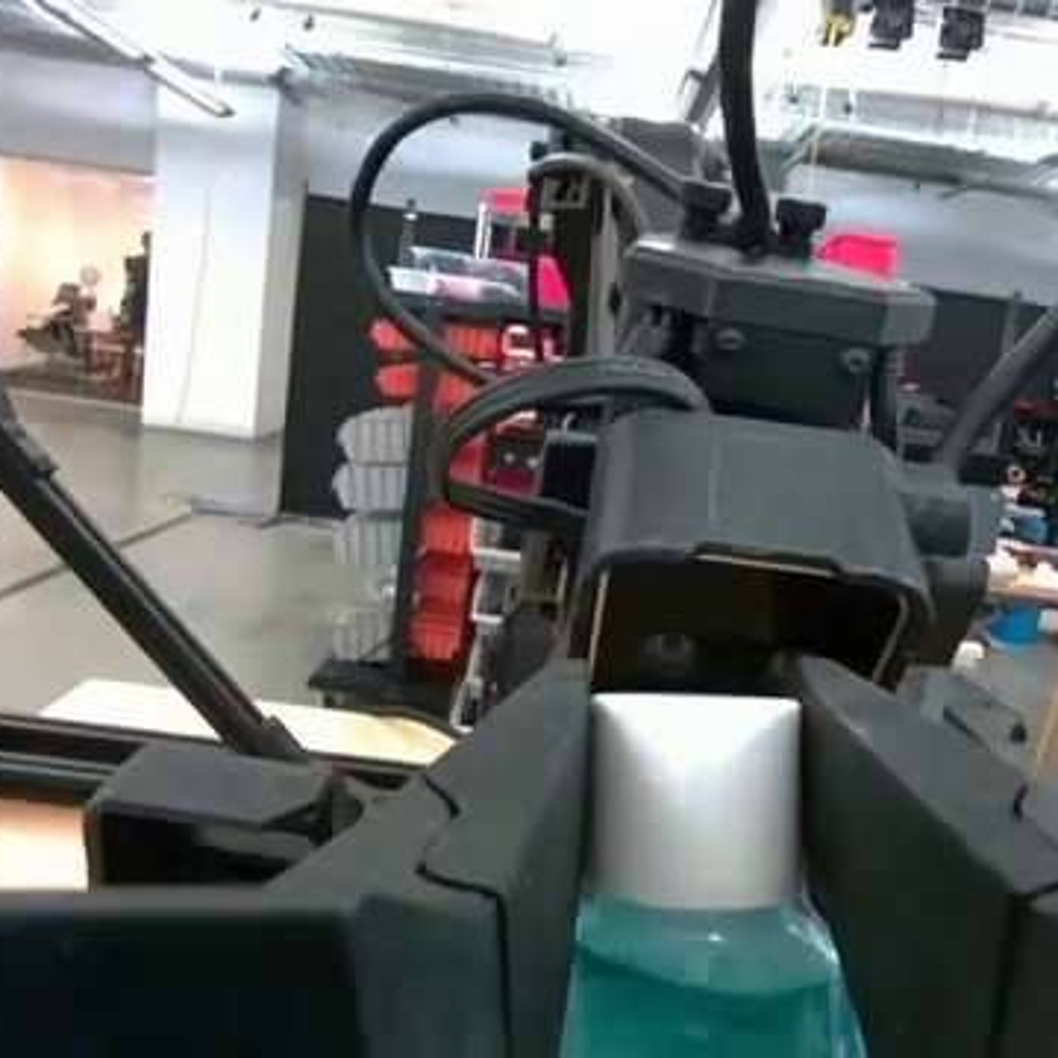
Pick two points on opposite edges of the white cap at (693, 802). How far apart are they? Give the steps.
Physical size ~ 2.0 cm
Opposite edges: (692, 906), (696, 697)
Size in the image = sqrt((696 - 692)**2 + (906 - 697)**2) = 209 px
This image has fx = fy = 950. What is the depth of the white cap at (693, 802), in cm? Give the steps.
Distance from the camera = focal length * physical size / size in the image = 950 * 2.0 / 209 = 9.1 cm
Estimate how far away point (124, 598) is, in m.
0.535
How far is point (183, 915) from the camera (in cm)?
3.4
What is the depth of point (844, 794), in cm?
8.6
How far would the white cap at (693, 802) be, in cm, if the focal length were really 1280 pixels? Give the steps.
Distance from the camera = focal length * physical size / size in the image = 1280 * 2.0 / 209 = 12.2 cm
